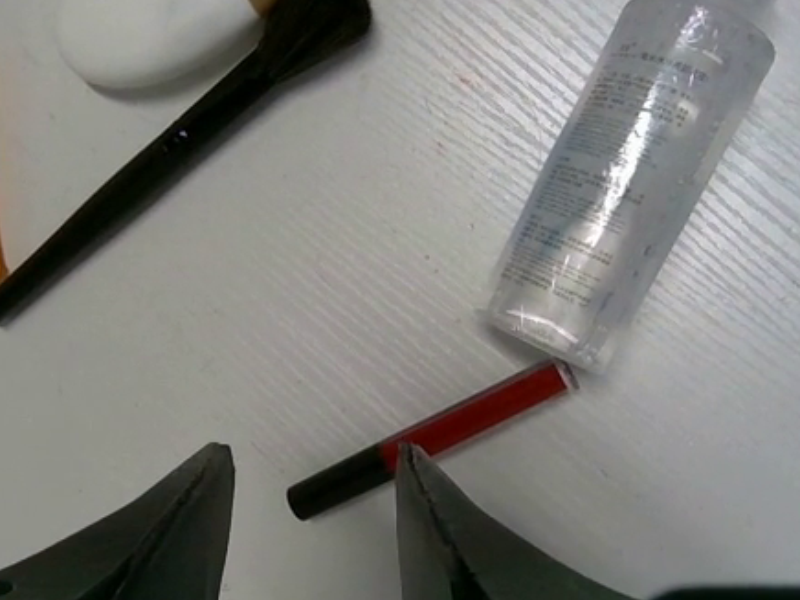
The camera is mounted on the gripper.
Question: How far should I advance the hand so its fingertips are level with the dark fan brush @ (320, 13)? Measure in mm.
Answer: 152

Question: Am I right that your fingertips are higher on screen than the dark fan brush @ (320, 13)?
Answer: Nope

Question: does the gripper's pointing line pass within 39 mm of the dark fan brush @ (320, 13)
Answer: Yep

